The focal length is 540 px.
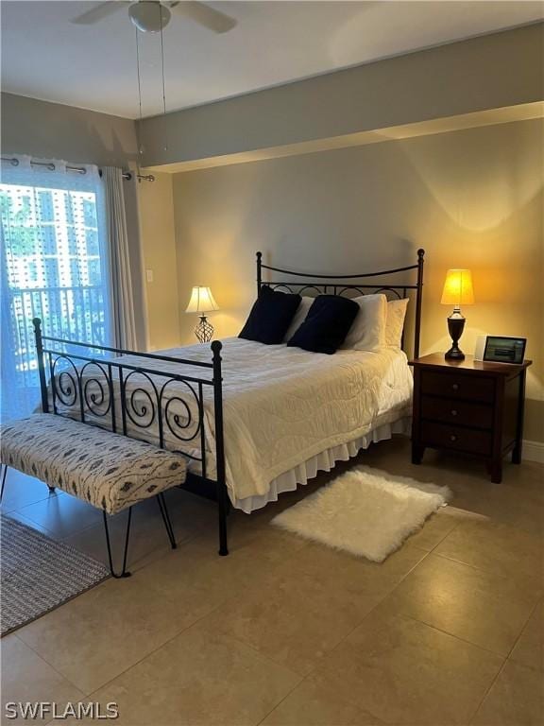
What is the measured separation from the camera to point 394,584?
2.40 meters

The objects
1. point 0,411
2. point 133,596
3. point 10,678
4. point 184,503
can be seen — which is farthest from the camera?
point 0,411

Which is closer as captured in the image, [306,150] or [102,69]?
[102,69]

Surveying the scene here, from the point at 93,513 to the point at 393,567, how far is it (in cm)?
169

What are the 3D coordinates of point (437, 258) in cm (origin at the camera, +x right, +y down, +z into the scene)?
(120, -76, 394)

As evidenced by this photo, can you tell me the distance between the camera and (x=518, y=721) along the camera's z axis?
169 cm

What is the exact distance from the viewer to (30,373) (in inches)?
173

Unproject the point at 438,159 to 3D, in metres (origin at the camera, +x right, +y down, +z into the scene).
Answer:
(1.17, -1.43, 3.84)

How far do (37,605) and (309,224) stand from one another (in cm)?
342

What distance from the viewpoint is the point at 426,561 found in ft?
8.43

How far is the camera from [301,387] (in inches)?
122

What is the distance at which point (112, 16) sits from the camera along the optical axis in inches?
112

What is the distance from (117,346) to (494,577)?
3682mm

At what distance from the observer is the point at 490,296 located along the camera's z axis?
3738mm

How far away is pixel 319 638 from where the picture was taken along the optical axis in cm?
208

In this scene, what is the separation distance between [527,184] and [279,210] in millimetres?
2031

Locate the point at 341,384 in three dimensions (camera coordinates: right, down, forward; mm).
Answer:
(428, 131, 3361)

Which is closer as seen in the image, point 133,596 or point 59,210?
point 133,596

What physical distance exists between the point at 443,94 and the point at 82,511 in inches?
131

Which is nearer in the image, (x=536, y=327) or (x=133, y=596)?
(x=133, y=596)

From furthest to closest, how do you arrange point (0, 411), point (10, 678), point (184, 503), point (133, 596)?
1. point (0, 411)
2. point (184, 503)
3. point (133, 596)
4. point (10, 678)

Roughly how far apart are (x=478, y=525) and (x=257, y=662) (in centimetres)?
148

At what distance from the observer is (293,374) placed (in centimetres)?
323
